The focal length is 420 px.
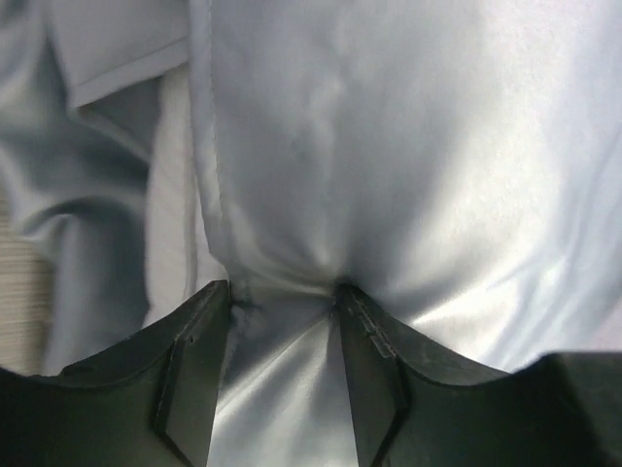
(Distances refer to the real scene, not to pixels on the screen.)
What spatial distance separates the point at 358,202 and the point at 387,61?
0.05 m

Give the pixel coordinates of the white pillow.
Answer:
(170, 215)

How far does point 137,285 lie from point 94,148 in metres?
0.08

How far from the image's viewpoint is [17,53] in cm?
17.5

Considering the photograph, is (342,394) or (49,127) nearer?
(342,394)

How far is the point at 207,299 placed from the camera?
0.12 metres

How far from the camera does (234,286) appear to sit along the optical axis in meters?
0.14

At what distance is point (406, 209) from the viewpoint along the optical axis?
15.6 centimetres

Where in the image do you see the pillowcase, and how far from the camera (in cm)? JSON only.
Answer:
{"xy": [422, 146], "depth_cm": 15.7}

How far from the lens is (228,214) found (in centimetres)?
13.1

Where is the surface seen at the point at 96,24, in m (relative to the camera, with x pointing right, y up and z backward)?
(-0.096, 0.094, -0.183)

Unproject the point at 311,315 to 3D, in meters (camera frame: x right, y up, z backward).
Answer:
(0.000, -0.028, -0.141)

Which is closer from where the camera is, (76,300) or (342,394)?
(342,394)

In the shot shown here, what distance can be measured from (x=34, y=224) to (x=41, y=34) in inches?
3.42

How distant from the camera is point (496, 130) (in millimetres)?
177

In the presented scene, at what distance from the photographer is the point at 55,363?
0.22m

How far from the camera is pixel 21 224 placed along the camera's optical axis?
0.19 meters

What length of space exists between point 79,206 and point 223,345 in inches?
5.01
